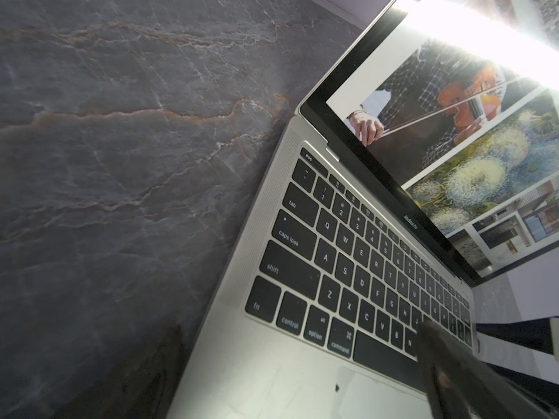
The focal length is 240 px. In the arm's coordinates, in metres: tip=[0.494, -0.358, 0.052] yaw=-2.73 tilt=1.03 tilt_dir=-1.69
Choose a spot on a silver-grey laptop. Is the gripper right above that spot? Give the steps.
Silver-grey laptop: at (343, 266)
Spot straight below the gripper: (256, 331)
Gap right in the picture ≈ 0.064 m
Gap up in the picture ≈ 0.032 m
Picture right, in the arm's axes = (cos(yaw), sin(yaw)) = (cos(-2.73), sin(-2.73)) = (-0.916, -0.400)
Picture up, in the arm's axes = (-sin(yaw), cos(yaw)) = (0.400, -0.916)
Move = gap right × picture right + gap up × picture up = 0.064 × (-0.916, -0.400) + 0.032 × (0.400, -0.916) = (-0.046, -0.055) m
New position = tip + move = (0.494, -0.358) + (-0.046, -0.055) = (0.448, -0.413) m
Length of the move = √((-0.046)² + (-0.055)²) = 0.072 m
Lined up (within 0.02 m)? 0.072 ≥ 0.02, so no
